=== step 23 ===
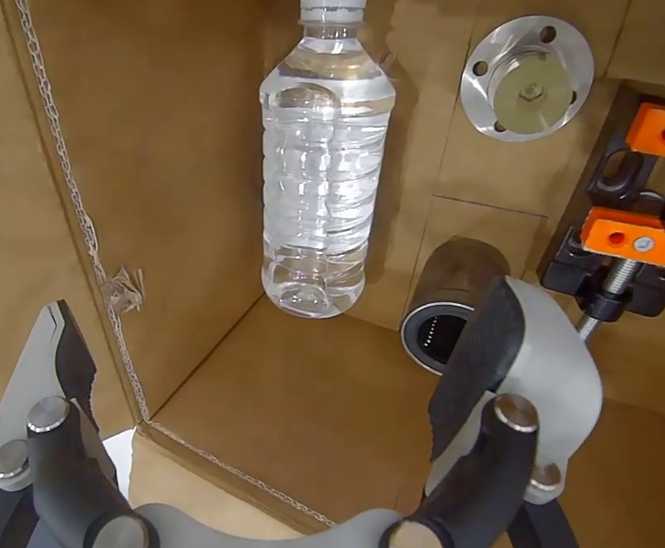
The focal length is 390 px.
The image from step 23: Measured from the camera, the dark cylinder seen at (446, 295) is 21 centimetres away.
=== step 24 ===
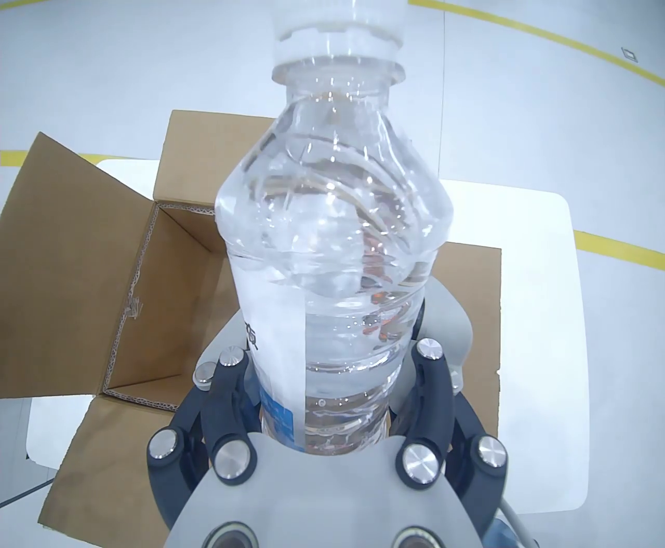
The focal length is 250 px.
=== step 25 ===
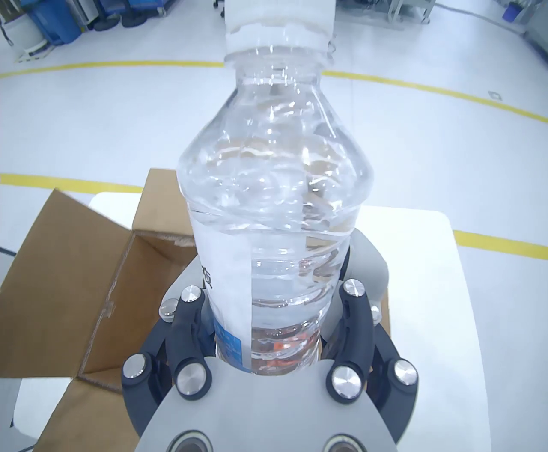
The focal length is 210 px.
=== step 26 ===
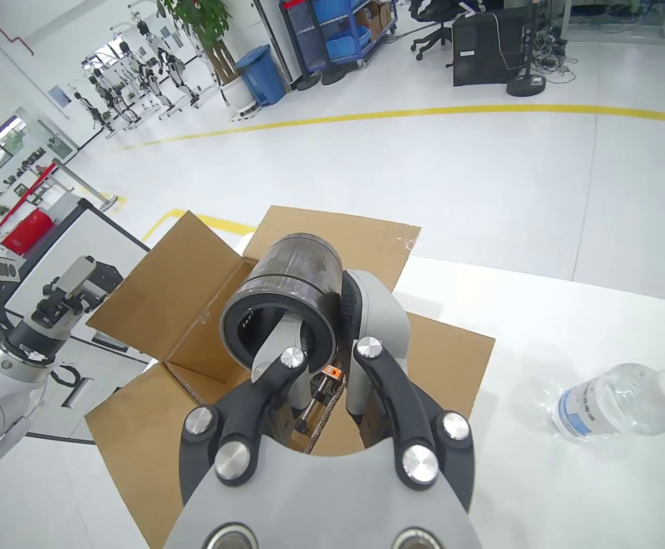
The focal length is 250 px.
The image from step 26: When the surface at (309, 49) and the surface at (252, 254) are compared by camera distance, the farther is the surface at (309, 49).
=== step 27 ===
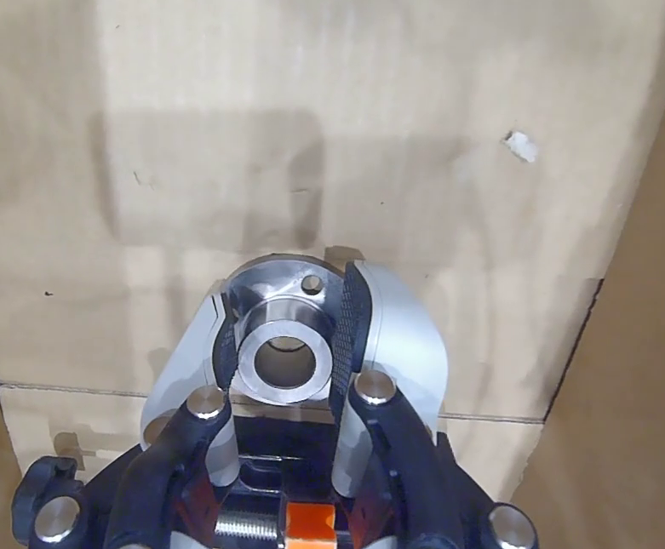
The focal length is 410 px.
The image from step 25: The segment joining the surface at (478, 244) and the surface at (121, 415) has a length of 174 centimetres.
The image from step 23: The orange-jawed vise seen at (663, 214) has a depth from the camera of 20 centimetres.
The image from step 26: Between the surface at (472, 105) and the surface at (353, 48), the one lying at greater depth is the surface at (353, 48).
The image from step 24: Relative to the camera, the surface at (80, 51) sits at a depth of 132 centimetres.
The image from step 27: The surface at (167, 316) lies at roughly 14 centimetres from the camera.
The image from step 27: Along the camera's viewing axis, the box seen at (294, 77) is 12 centimetres out.
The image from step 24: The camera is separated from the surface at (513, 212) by 49 centimetres.
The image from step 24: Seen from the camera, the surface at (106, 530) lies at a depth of 20 centimetres.
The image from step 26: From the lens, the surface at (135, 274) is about 38 centimetres away.
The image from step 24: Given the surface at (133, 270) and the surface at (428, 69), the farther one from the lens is the surface at (428, 69).
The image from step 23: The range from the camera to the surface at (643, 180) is 19 centimetres.
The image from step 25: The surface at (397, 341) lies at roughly 42 centimetres from the camera.
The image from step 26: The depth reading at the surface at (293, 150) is 228 centimetres.
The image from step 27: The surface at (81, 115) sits 11 centimetres from the camera.
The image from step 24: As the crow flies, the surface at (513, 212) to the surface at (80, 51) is 236 centimetres.
